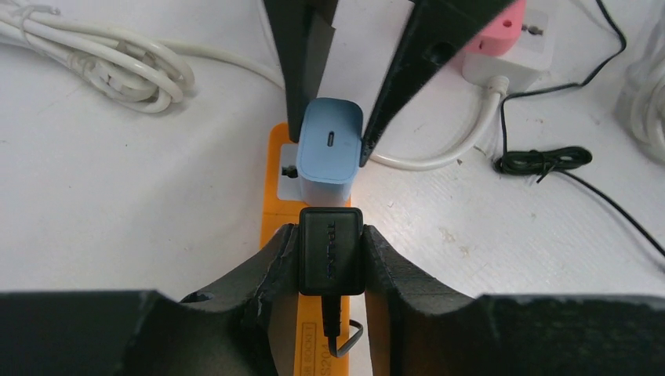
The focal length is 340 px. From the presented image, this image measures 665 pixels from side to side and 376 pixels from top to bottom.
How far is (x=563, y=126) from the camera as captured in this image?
0.244 metres

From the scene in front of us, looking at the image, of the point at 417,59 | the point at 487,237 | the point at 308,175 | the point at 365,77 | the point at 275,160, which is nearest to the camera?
the point at 417,59

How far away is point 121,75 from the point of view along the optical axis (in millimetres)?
210

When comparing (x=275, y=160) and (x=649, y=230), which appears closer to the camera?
(x=275, y=160)

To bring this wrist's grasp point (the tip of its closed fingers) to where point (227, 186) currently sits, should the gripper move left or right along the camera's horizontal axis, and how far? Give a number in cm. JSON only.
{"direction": "left", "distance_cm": 7.0}

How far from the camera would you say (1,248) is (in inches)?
7.97

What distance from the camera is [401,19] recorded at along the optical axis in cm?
26.3

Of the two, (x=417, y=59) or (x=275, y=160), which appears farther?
(x=275, y=160)

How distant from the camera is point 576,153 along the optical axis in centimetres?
22.9

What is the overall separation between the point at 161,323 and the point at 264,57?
0.242 meters

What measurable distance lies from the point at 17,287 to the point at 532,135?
0.343 meters

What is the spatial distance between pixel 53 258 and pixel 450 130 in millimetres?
266

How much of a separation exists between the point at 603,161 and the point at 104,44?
33.9cm

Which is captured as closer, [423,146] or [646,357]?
[646,357]

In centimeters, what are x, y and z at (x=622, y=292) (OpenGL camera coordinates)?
(18.1, -6.4, -21.4)

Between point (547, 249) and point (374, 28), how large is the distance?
7.84 inches

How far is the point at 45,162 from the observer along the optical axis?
21.8cm

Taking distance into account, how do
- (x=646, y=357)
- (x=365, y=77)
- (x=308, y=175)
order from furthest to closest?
1. (x=365, y=77)
2. (x=308, y=175)
3. (x=646, y=357)

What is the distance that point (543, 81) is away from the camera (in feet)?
0.832

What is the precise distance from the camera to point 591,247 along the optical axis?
0.221m

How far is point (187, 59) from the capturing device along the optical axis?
9.59 inches

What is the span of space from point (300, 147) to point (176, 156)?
0.115 metres

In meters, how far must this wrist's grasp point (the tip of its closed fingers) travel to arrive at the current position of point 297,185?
0.054

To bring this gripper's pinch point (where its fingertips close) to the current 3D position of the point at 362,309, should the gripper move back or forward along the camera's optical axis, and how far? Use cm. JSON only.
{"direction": "forward", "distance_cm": 5.4}

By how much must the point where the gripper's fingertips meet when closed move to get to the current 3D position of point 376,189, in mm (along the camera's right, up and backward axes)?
(27, 20, -75)

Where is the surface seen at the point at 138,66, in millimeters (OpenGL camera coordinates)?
(-118, 74, -200)

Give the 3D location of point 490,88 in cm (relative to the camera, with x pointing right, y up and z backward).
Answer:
(10.9, 7.4, -24.2)
